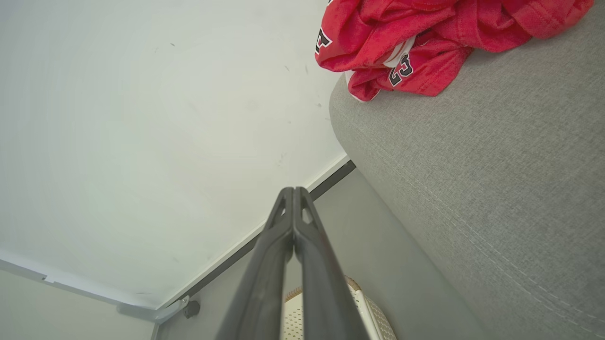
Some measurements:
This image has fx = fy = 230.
What distance separates the point at x=480, y=55 from the camera?
=> The image puts the point at x=480, y=55 at a depth of 8.5 inches.
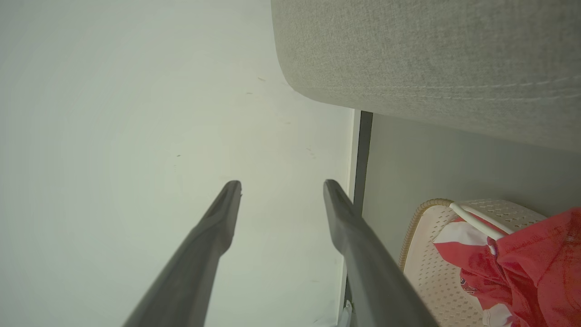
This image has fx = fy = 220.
What distance separates the point at x=108, y=299 from the camera?
=> The image puts the point at x=108, y=299 at a depth of 29.7 inches.
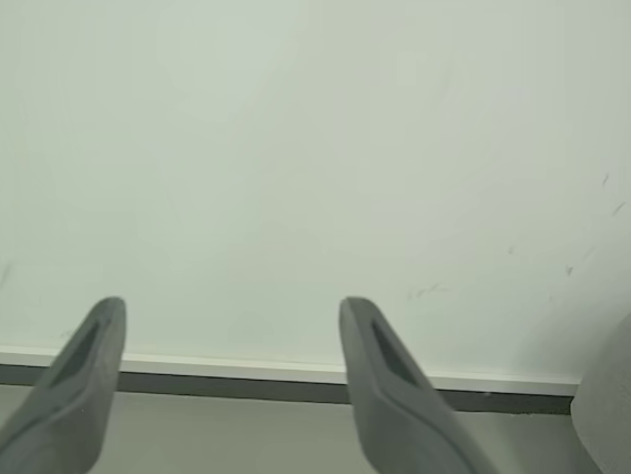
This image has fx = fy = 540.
What distance separates the point at x=416, y=414 from the camera?
=> The image puts the point at x=416, y=414 at a depth of 3.6 inches.
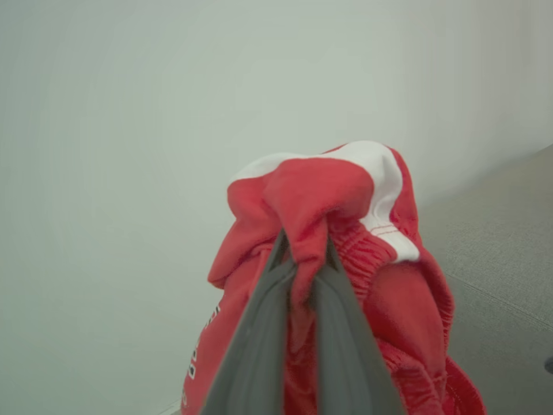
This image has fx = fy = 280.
What distance separates the point at x=220, y=63 from the camera?
=> The image puts the point at x=220, y=63 at a depth of 18.8 inches.
